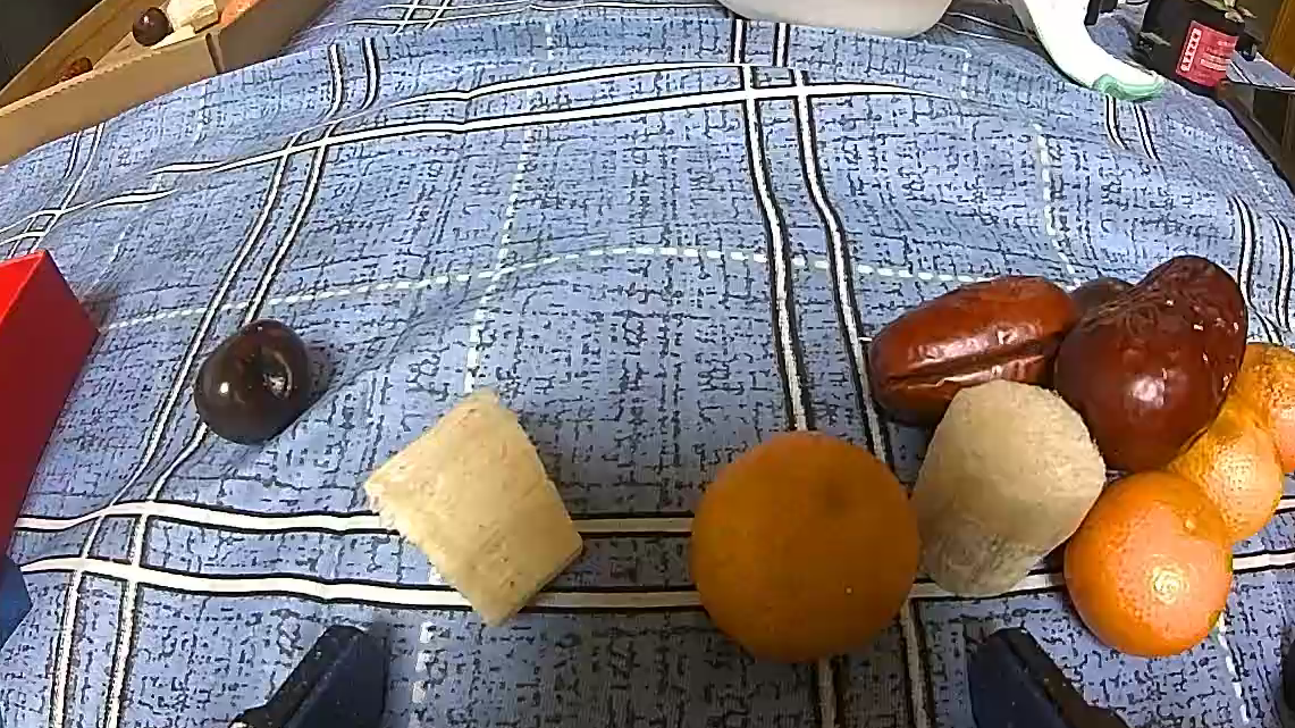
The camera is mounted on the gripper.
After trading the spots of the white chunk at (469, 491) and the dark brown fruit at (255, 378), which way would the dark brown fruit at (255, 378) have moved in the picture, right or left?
Right.
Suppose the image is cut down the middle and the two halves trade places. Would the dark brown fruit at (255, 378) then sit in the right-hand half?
Yes.
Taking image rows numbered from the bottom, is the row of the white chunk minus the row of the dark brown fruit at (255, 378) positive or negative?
Negative.
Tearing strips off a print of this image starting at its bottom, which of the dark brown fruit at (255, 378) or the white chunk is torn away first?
The white chunk.
